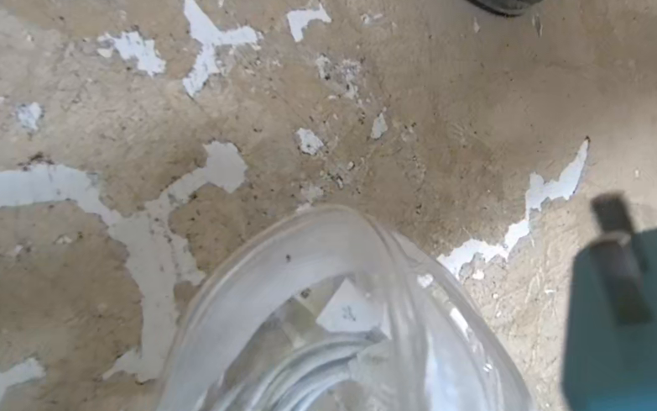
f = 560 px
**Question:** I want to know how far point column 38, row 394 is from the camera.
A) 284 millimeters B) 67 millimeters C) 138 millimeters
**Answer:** C)

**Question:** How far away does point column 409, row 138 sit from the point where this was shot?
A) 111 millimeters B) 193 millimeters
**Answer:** B)

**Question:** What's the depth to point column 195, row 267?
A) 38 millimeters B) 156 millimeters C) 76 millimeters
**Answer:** B)

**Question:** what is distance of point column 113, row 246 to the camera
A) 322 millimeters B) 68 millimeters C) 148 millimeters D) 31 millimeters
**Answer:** C)

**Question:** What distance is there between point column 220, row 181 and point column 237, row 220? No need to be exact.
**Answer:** 11 millimeters

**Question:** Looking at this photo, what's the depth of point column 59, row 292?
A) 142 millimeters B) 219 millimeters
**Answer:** A)

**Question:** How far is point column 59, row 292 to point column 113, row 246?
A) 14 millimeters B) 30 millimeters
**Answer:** A)

